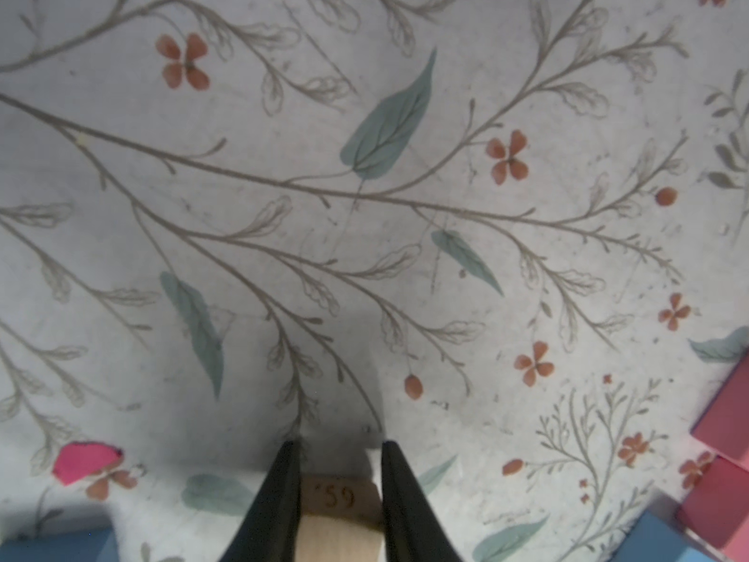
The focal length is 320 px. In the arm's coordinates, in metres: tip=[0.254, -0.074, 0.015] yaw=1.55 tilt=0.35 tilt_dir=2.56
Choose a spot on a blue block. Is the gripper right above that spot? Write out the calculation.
Blue block: pixel (653, 543)
Going straight down, the gripper lands at: (336, 448)
Error right in the picture ≈ 0.119 m
Error up in the picture ≈ -0.047 m
Picture right, in the arm's axes = (cos(yaw), sin(yaw)) = (cos(1.55), sin(1.55)) = (0.021, 1.000)
Picture up, in the arm's axes = (-sin(yaw), cos(yaw)) = (-1.000, 0.021)
Move = error right × picture right + error up × picture up = 0.119 × (0.021, 1.000) + (-0.047) × (-1.000, 0.021) = (0.049, 0.118) m
New position = tip + move = (0.254, -0.074) + (0.049, 0.118) = (0.303, 0.044) m
Length of the move = √(0.049² + 0.118²) = 0.128 m
Lined up (within 0.02 m)? 0.128 ≥ 0.02, so no
